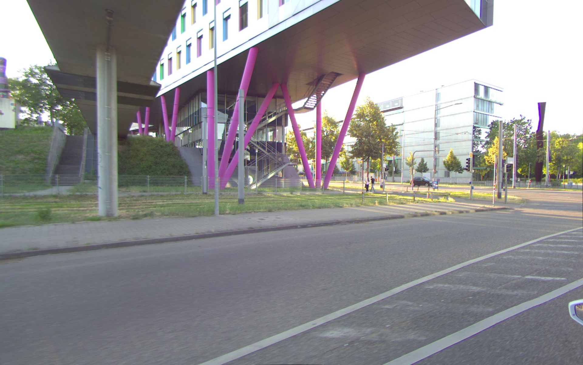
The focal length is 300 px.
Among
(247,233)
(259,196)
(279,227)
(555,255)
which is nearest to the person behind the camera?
(555,255)

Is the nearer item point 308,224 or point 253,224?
point 253,224

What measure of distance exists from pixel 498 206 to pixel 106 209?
70.0 feet

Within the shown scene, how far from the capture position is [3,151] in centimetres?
2816

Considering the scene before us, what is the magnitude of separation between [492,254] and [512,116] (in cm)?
8625

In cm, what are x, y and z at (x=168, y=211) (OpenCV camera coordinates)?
(-505, 103, 1207)

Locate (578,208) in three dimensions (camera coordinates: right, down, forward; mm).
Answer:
(16395, 1334, 17203)

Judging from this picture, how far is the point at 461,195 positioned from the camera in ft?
89.2

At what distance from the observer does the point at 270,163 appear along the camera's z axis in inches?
1451

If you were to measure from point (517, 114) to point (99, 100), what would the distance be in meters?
87.6

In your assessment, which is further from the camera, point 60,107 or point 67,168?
point 60,107

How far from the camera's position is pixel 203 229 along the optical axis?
889 cm

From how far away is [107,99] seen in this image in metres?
10.7

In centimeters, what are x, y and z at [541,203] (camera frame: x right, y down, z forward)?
(1729, 127, 2086)

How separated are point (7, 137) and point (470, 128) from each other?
296 ft

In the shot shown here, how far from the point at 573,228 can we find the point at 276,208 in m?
11.0

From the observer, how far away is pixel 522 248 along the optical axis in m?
6.92

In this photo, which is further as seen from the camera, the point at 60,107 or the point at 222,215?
the point at 60,107

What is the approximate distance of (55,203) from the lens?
1575 centimetres

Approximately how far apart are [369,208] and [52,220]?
12.9m

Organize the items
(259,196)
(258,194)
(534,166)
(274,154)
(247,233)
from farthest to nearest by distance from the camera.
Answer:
1. (534,166)
2. (274,154)
3. (258,194)
4. (259,196)
5. (247,233)

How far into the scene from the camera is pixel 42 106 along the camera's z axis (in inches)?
1536

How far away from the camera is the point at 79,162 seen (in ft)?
112
